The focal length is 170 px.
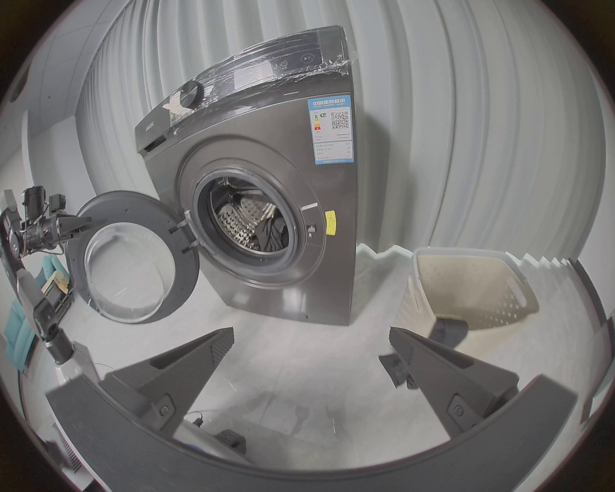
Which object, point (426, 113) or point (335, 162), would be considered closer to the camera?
point (335, 162)

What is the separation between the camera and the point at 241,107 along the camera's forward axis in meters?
0.230

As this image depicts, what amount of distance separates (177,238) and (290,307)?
45.7 centimetres

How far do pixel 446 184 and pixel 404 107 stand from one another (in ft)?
1.312

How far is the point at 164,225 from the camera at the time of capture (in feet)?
1.266

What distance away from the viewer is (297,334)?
25.01 inches

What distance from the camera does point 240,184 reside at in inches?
25.81

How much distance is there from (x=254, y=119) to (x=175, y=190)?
0.330 meters

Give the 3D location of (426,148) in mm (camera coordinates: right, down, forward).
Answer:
(526, -432, 581)

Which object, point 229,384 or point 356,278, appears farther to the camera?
point 356,278

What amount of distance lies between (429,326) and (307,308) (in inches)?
15.93

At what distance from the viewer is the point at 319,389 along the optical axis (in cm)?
45.6

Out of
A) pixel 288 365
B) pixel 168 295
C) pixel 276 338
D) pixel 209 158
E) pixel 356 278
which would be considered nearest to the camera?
pixel 209 158

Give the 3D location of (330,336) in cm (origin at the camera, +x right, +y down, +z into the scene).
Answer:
(8.9, 36.4, 61.2)

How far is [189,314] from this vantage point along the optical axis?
0.756m

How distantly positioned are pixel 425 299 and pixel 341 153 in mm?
343

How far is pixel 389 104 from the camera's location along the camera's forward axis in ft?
1.622

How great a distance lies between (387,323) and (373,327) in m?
0.065

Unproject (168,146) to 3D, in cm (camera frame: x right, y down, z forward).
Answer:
(-35.1, -24.8, 29.9)

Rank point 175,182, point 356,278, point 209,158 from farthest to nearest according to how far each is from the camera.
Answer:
1. point 356,278
2. point 175,182
3. point 209,158

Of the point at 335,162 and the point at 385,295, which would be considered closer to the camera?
the point at 335,162

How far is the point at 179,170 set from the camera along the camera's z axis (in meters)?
0.345

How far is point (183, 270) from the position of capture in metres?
0.469
